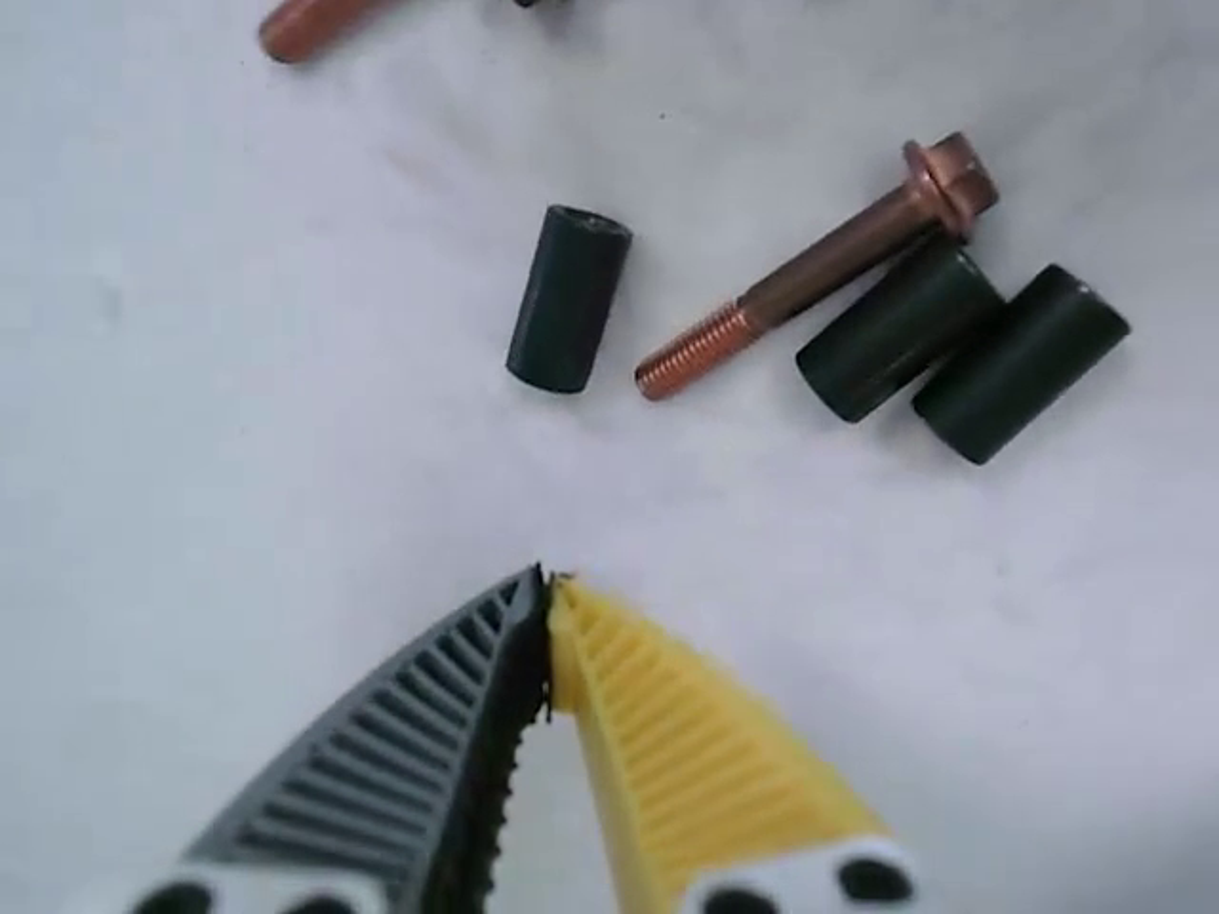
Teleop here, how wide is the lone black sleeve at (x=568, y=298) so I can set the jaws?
18 mm.

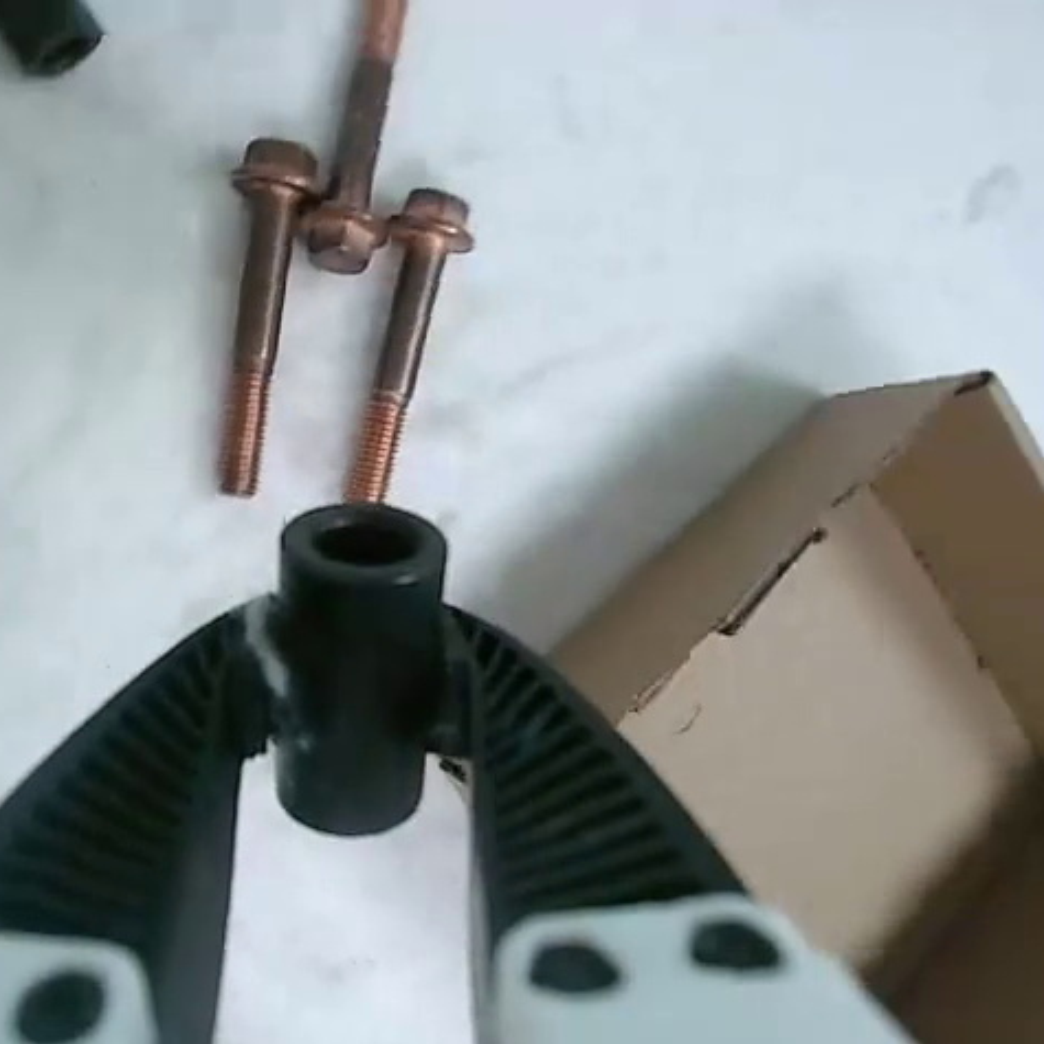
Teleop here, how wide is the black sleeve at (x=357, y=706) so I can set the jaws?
23 mm.

